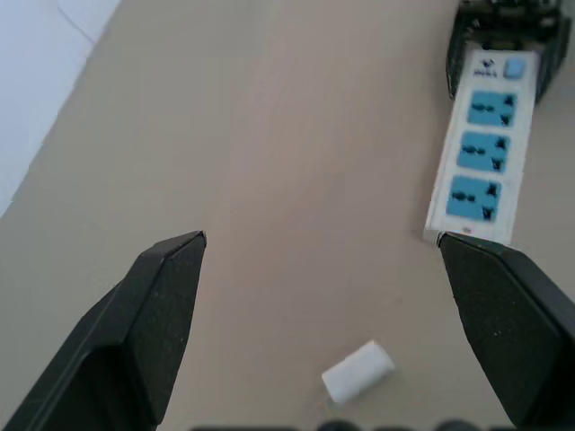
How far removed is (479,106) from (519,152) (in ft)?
0.171

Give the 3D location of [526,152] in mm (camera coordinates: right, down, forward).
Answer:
(199, -54, 292)

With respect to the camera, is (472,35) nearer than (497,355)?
No

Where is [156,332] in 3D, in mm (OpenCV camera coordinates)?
(-25, 22, 68)

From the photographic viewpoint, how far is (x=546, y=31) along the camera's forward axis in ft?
0.972

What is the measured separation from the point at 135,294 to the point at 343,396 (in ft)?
0.753

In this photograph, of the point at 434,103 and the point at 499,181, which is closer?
the point at 499,181

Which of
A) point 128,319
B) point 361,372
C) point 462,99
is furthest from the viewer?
point 462,99

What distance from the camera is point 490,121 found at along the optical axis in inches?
10.89

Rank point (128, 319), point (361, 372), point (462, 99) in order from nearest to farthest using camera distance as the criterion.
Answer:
1. point (128, 319)
2. point (361, 372)
3. point (462, 99)

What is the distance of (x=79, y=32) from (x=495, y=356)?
2.603 feet

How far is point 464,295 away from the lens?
0.090 meters

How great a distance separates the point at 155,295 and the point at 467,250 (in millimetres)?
73

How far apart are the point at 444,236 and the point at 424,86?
293mm

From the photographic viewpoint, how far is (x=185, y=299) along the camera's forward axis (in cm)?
8.5

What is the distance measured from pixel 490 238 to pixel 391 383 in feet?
0.407

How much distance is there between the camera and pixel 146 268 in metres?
0.072

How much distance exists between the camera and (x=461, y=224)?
25.4 cm

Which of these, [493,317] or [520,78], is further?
[520,78]

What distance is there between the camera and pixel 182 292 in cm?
8.3

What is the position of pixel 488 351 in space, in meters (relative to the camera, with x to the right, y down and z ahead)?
(0.045, 0.030, 0.079)

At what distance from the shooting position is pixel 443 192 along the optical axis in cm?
26.8

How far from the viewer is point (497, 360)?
2.96 inches
